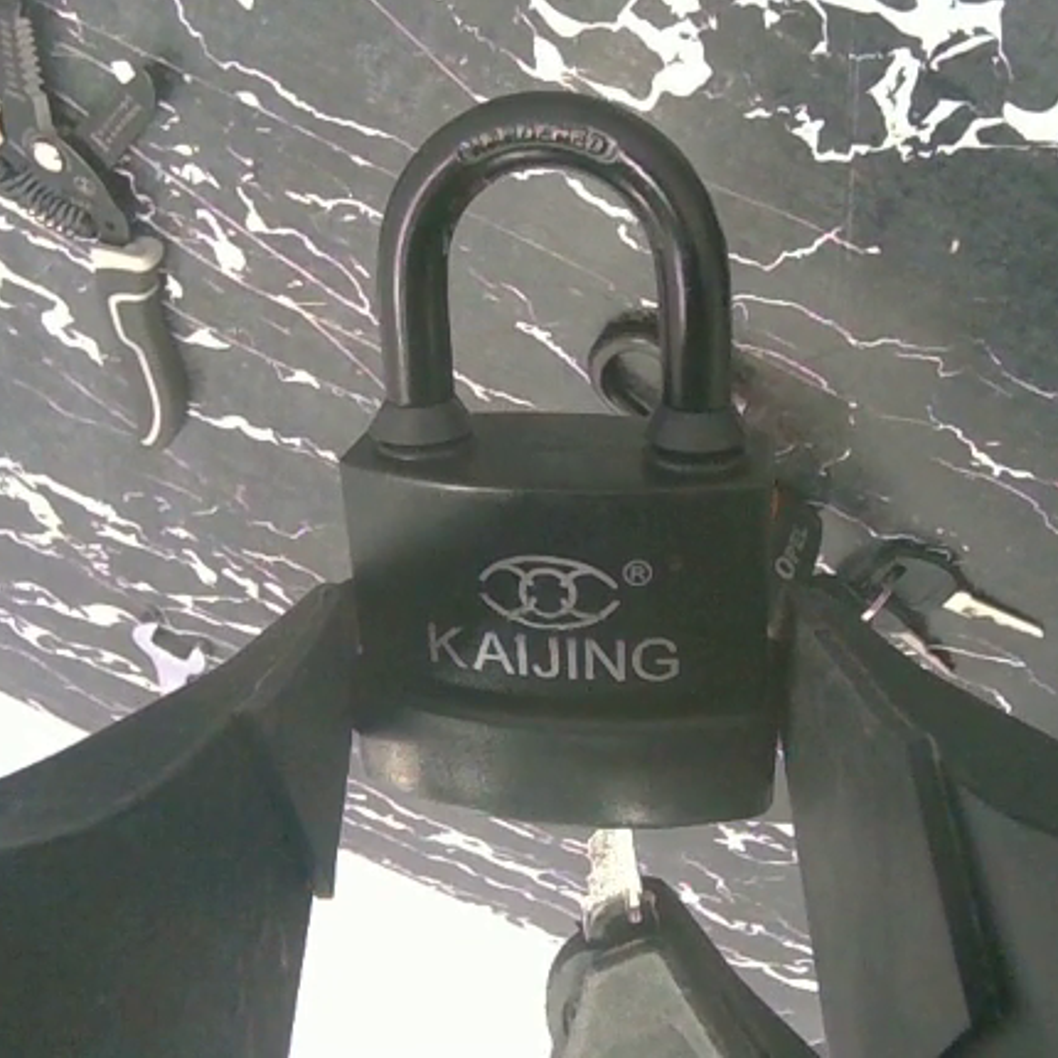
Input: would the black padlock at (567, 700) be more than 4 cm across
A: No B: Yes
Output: B
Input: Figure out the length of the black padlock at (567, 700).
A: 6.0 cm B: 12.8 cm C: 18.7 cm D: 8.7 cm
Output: D
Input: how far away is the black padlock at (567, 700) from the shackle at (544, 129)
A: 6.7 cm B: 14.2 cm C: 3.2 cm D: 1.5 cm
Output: A
